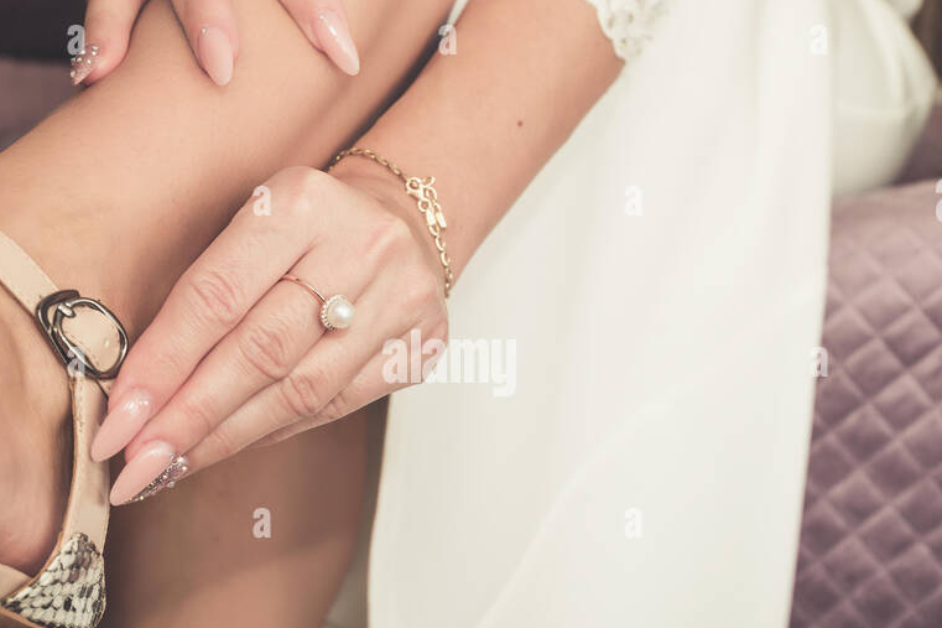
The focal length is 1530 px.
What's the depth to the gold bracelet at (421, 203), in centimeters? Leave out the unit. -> 60.9
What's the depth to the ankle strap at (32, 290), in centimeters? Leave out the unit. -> 53.7
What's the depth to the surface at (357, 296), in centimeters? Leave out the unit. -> 57.0
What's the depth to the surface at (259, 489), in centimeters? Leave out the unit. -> 74.4
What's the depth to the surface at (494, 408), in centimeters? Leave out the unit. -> 75.7
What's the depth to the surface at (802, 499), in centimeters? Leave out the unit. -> 79.6
